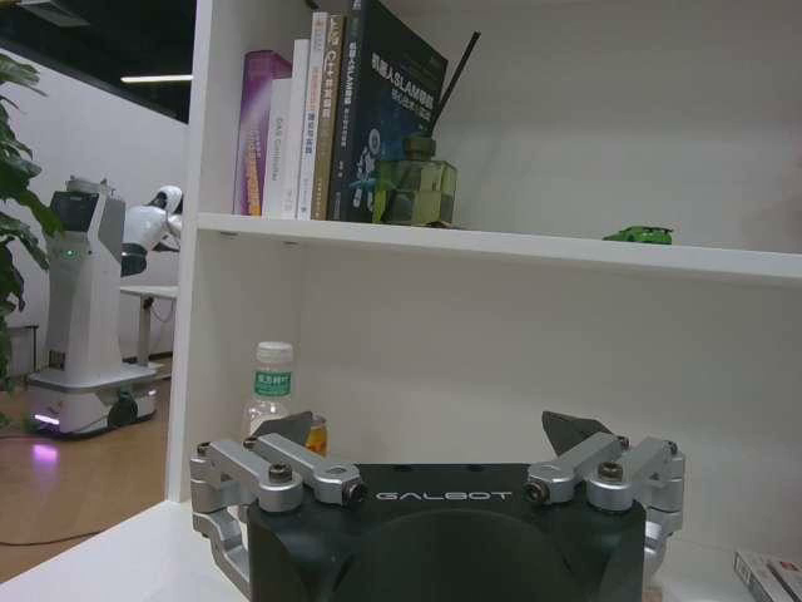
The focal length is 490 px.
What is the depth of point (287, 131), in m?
0.569
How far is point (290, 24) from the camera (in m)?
0.661
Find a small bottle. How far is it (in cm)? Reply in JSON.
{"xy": [268, 401], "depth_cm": 54.7}
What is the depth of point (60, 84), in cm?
353.7
